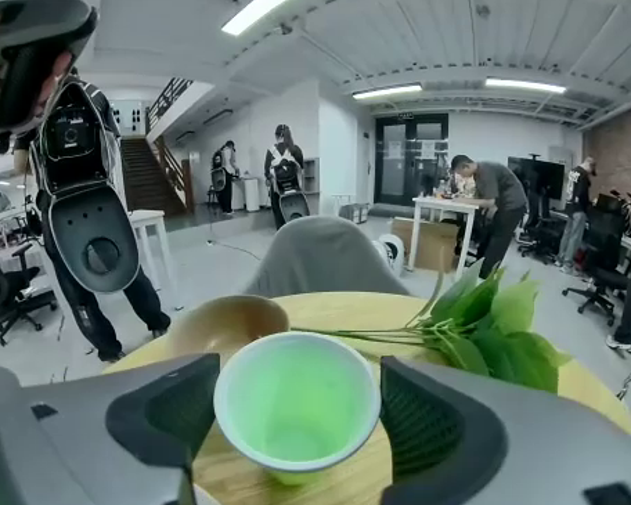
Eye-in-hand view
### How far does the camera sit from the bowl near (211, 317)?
Approximately 0.22 metres

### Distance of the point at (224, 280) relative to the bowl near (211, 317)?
Approximately 1.89 metres

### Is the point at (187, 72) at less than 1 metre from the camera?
Nope

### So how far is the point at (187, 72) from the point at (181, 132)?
Approximately 3.79 metres

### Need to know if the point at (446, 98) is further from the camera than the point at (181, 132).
Nope

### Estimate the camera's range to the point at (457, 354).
Approximately 0.17 metres

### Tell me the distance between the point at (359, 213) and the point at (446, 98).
Approximately 3.26 metres

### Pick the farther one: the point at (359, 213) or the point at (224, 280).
The point at (359, 213)

